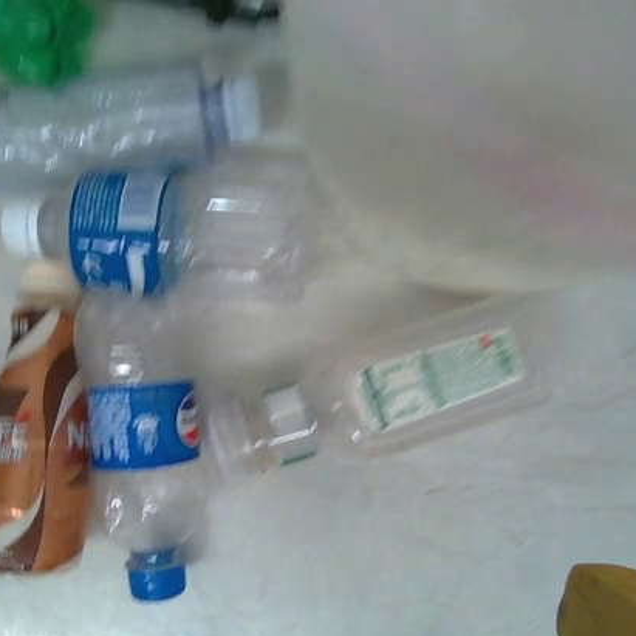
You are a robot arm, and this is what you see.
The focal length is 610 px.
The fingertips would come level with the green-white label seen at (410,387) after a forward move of 7.2 in.
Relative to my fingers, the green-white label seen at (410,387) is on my right.
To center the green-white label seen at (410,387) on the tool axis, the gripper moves 2.9 in right and 2.3 in down.
